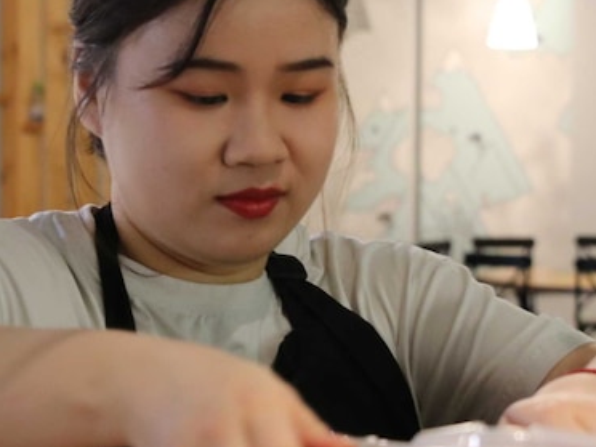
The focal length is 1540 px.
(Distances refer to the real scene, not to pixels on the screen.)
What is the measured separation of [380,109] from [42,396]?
23.9ft

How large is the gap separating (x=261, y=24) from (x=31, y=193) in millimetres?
7218

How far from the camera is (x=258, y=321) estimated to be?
1861 millimetres

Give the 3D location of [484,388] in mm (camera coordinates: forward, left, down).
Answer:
(1954, -238, 210)

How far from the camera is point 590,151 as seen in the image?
935 cm

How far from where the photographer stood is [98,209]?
6.24 ft

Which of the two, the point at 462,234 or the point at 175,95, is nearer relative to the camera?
the point at 175,95

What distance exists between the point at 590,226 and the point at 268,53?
315 inches

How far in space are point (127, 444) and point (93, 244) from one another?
830 millimetres

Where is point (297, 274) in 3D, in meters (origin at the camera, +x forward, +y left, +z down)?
(1.92, 0.00, 0.06)

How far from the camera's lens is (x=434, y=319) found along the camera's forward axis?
6.59 feet

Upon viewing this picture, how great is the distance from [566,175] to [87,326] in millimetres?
7656

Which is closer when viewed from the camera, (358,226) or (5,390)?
(5,390)

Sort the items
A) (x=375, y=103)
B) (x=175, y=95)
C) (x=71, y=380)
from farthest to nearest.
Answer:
(x=375, y=103) > (x=175, y=95) > (x=71, y=380)

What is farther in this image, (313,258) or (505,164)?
(505,164)

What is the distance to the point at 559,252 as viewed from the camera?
30.5 ft

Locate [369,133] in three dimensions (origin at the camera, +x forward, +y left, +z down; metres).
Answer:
(8.29, -0.38, -0.48)

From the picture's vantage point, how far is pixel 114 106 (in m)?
1.69

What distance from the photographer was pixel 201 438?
0.94 meters

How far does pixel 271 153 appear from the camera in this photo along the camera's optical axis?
1580 mm

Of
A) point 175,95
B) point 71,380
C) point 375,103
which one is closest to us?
point 71,380

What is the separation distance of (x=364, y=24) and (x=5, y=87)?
6.92 ft

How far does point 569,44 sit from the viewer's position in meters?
9.15
